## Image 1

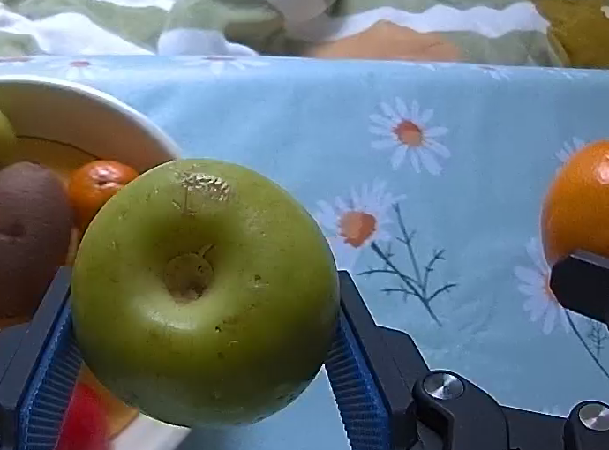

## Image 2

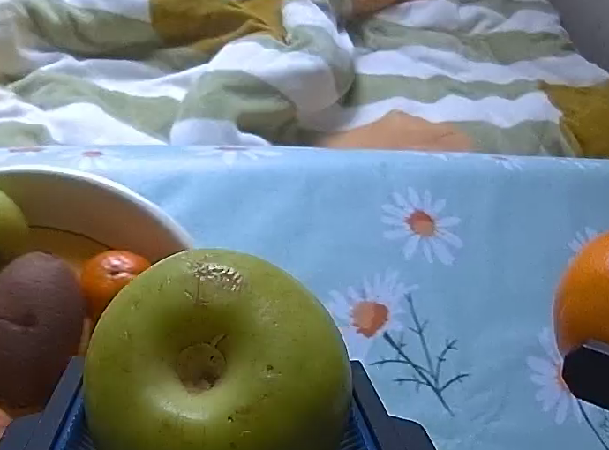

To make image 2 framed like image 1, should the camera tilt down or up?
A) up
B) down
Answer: B) down
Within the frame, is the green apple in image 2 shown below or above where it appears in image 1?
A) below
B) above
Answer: A) below
